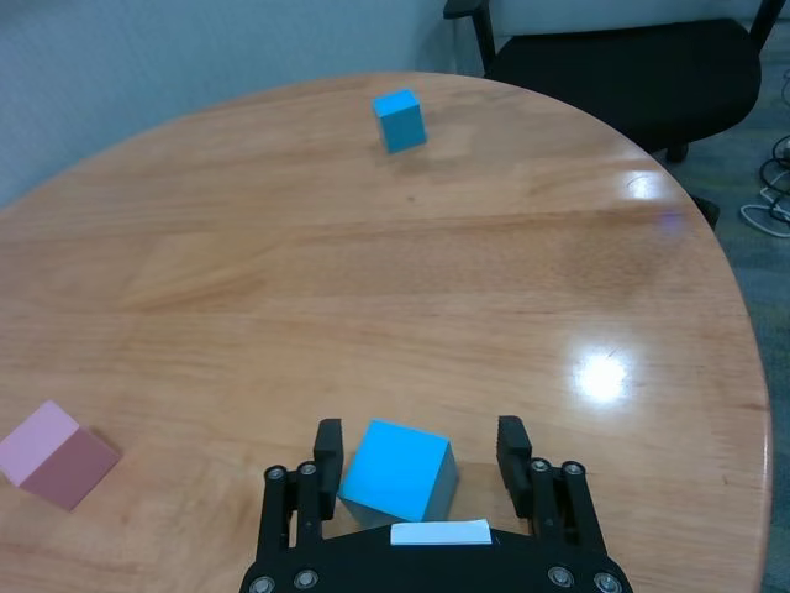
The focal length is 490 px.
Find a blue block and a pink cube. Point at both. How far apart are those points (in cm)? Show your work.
Blue block: pixel (401, 126), depth ≈ 34.4 cm
Pink cube: pixel (53, 460), depth ≈ 20.1 cm
Offset across the image ≈ 24.2 cm
Depth offset = 34.4 − 20.1 = 14.3 cm
Straight-line distance = √(offset across the image² + depth offset²) = √(24.2² + 14.3²) = 28.1 cm
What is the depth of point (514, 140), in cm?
33.3
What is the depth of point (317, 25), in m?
0.802
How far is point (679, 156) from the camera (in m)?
1.402
